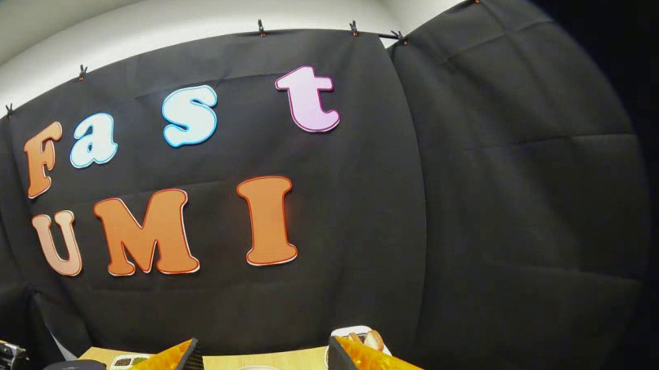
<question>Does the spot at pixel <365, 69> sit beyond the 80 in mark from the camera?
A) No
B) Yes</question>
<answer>A)</answer>
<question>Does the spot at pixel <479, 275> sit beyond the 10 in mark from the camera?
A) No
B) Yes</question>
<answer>B)</answer>
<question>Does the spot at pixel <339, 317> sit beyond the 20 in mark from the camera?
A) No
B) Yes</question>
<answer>B)</answer>
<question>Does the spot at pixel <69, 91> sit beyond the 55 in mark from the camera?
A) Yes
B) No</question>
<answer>B)</answer>
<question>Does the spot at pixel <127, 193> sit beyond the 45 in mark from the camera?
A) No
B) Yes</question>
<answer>A)</answer>
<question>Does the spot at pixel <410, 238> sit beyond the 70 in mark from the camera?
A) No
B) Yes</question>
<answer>A)</answer>
